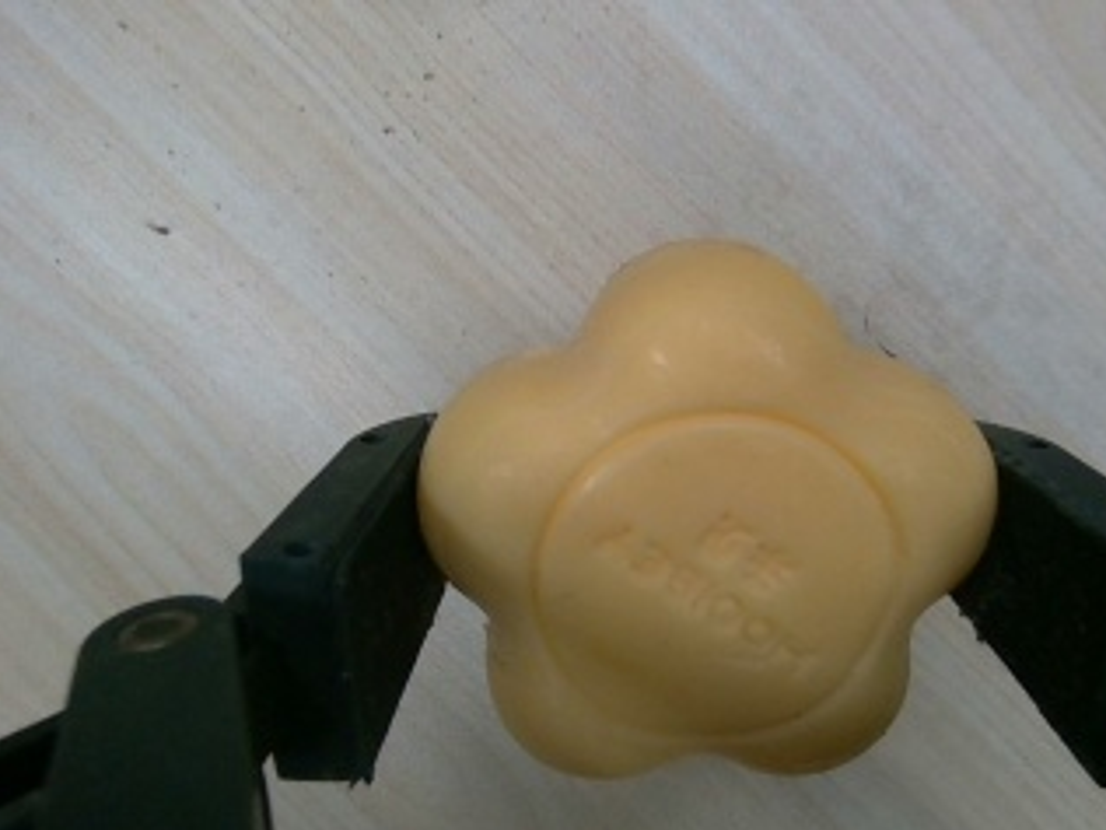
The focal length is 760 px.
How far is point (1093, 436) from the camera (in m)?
0.14
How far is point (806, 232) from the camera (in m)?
0.14
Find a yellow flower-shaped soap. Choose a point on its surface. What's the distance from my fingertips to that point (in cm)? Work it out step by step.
Where the fingertips would meet: pixel (685, 464), depth: about 11.2 cm
Yellow flower-shaped soap: pixel (712, 485), depth: about 6.9 cm
Ahead = object depth - fingertip depth = 6.9 - 11.2 = -4.3 cm
Right of the fingertips: about -0.1 cm
Down from the fingertips: about -0.1 cm
Distance = sqrt(ahead^2 + right^2 + down^2) = sqrt((-4.3)^2 + (-0.1)^2 + (-0.1)^2) = 4.3 cm
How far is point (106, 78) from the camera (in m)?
0.14
